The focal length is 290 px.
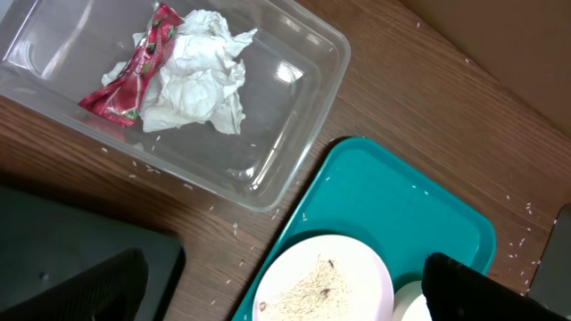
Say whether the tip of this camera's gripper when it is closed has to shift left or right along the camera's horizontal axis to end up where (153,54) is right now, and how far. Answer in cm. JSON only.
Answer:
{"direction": "left", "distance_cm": 12.1}

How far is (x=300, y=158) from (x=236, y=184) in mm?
120

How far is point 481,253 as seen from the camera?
0.432 meters

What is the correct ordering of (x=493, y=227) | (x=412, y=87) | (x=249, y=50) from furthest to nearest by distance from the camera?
(x=493, y=227)
(x=412, y=87)
(x=249, y=50)

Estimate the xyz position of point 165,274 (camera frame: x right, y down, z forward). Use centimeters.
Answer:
(-14.2, 13.2, 33.7)

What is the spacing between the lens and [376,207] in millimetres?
398

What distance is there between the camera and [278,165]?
361mm

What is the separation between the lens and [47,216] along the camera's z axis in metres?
0.307

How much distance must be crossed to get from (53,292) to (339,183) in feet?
1.127

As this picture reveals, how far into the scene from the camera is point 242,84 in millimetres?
322

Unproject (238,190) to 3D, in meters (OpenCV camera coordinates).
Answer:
(-0.059, 0.036, 0.355)

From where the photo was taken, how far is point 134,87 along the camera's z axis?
0.283m

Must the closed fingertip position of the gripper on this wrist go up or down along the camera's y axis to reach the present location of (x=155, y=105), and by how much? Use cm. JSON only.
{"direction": "up", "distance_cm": 9.2}

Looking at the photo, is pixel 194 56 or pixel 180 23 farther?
pixel 194 56

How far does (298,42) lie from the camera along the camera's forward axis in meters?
0.343

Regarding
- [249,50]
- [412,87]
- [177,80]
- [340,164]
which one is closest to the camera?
[177,80]

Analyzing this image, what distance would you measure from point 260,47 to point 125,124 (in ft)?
0.582

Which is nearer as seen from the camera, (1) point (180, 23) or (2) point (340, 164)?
(1) point (180, 23)

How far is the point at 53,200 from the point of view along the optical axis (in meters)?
0.309

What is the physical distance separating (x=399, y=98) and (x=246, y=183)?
0.242 m

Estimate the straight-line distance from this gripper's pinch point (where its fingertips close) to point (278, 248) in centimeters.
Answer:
28.1

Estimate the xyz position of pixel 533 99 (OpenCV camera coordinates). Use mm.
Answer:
(378, -95, 438)

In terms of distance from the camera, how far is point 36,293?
30.7 centimetres

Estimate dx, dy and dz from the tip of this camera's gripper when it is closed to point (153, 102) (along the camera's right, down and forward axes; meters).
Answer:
(-0.137, -0.094, 0.205)

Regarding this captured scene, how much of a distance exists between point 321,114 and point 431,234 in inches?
10.91

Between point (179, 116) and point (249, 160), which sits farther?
point (249, 160)

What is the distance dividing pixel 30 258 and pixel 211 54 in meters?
0.290
